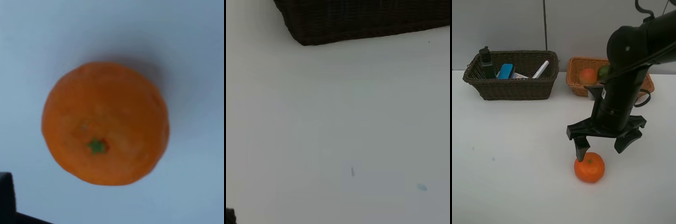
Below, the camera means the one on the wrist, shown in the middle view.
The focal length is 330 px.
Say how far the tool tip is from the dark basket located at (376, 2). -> 37.1 cm
